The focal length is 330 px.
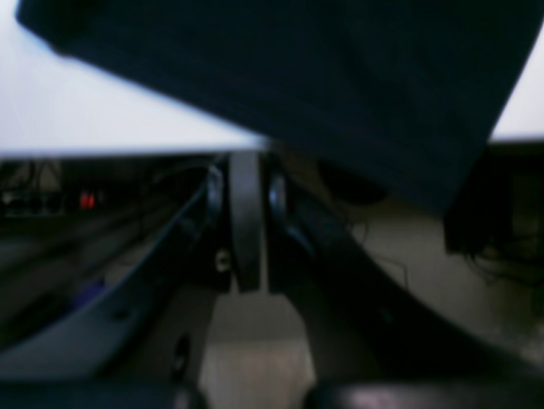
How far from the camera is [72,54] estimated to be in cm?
12.5

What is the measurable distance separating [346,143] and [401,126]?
25 millimetres

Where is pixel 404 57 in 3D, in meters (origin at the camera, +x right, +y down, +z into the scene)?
(0.055, -0.061, 0.139)

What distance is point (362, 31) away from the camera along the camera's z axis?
0.448 ft

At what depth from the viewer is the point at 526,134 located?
0.150 m

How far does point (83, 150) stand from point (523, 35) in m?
0.191

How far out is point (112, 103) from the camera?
130 millimetres

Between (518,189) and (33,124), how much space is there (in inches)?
43.54

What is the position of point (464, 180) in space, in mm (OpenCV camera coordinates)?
(84, -11, 148)

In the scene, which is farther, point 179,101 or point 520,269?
point 520,269

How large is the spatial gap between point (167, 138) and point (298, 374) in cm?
100.3

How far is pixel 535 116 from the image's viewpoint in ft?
0.492

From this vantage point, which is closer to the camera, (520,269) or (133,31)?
(133,31)

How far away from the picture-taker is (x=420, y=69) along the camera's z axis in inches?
5.53

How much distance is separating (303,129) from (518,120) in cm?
9.7

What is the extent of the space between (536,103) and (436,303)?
97.5 centimetres

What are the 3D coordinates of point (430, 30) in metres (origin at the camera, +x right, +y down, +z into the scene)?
(0.066, -0.072, 0.139)

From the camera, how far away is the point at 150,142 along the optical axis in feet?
0.438

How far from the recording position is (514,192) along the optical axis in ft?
3.040

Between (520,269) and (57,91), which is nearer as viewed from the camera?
(57,91)

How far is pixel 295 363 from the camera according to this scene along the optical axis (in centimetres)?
97.6
